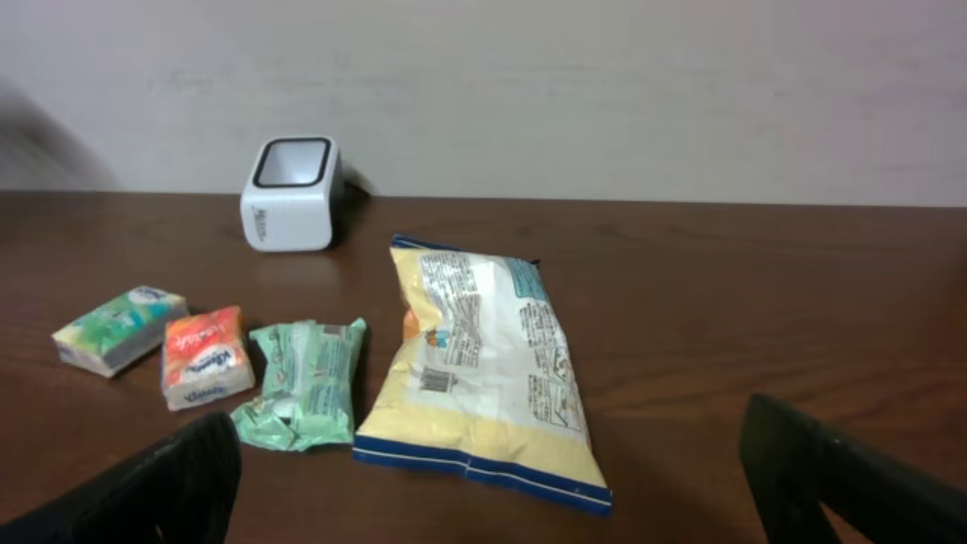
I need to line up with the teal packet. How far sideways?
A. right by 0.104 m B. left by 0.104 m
B
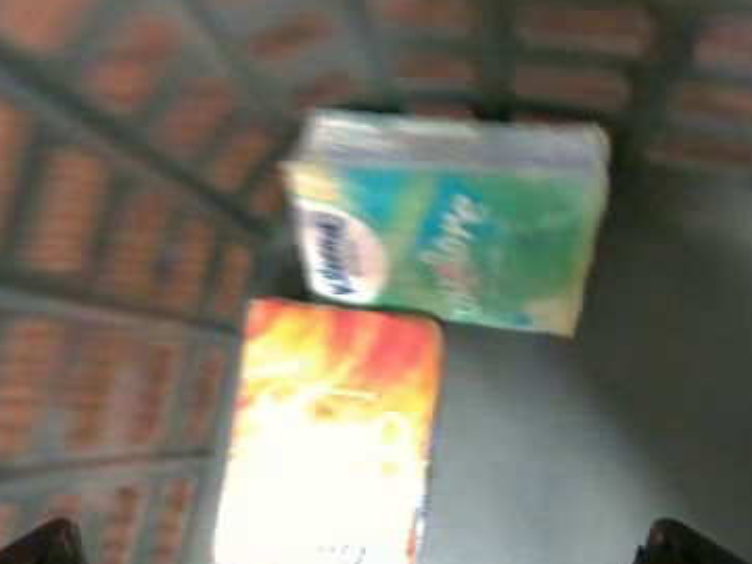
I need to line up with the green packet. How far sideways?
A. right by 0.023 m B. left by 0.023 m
A
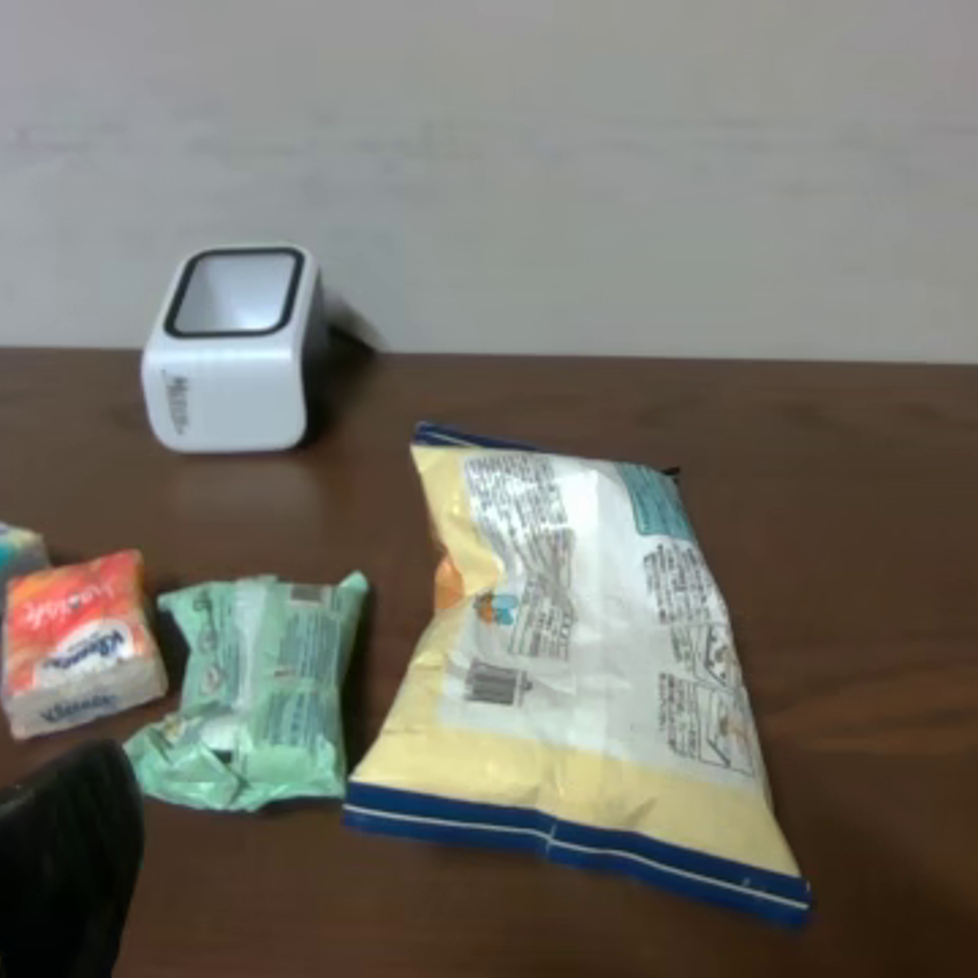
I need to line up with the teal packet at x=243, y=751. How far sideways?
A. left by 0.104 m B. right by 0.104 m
A
